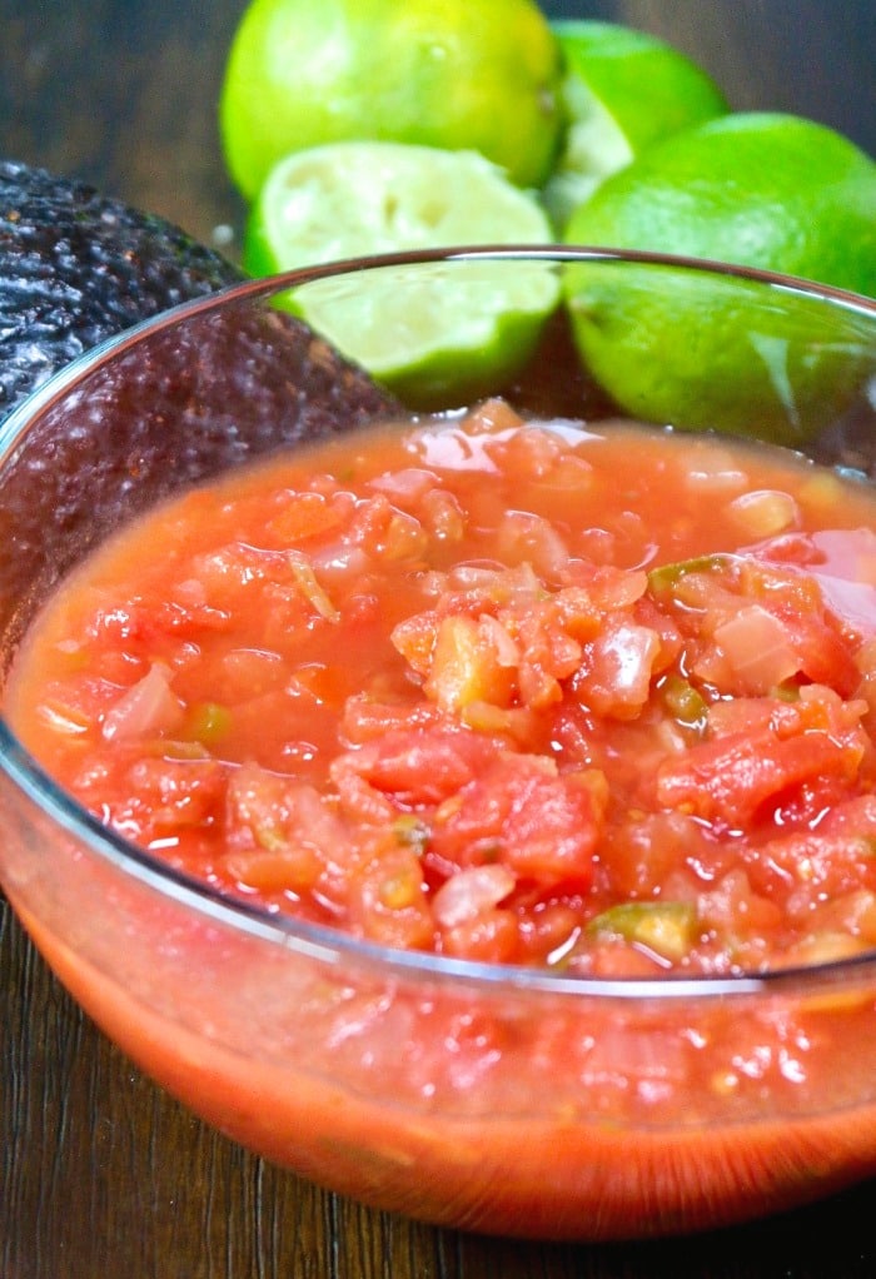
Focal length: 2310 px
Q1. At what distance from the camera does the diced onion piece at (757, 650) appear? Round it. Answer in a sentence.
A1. It's 0.30m away.

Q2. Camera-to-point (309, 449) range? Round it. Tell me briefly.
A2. Around 0.35m.

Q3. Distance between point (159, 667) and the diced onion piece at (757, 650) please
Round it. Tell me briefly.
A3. About 0.08m, straight-line.

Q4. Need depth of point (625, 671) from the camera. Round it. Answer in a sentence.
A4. Point (625, 671) sits about 0.30m away.

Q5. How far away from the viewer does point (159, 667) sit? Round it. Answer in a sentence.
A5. That's 0.30m.

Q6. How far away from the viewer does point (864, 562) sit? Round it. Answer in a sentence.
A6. I'd say 0.33m.

